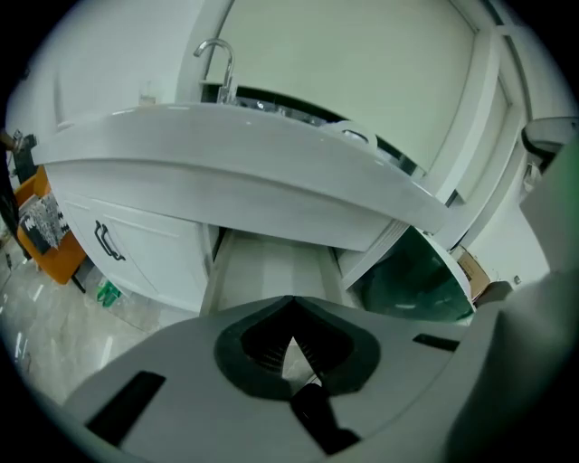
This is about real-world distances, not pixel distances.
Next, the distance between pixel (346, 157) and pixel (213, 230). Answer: 22.4 centimeters.
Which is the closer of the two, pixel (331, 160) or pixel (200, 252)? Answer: Pixel (331, 160).
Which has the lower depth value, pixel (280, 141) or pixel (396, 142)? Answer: Pixel (280, 141).
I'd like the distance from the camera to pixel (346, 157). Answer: 10.9 centimeters.
